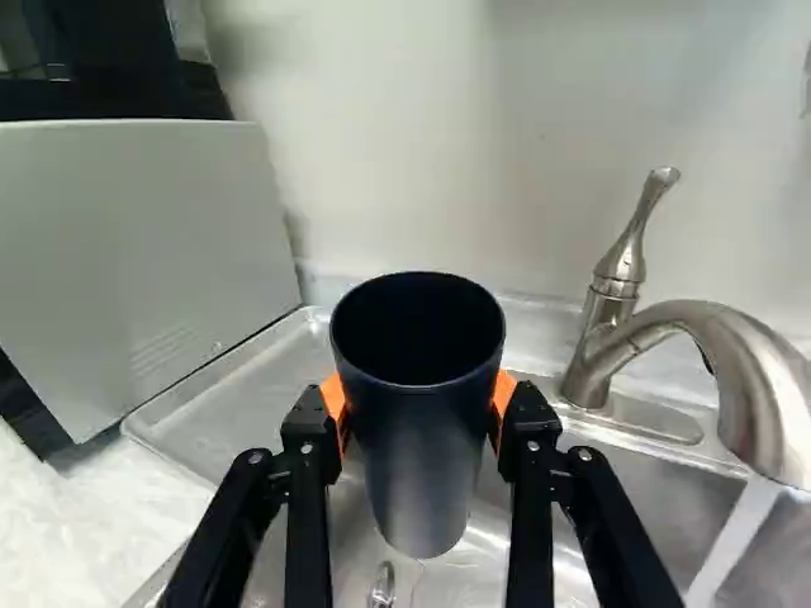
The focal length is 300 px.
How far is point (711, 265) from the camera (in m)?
0.36
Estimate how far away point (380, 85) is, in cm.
40.4
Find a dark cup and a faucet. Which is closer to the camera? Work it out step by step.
Dark cup: at (418, 336), depth ≈ 18.1 cm
Faucet: at (762, 374), depth ≈ 14.3 cm
Depths: 14.3 < 18.1
Answer: faucet
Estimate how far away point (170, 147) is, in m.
0.33
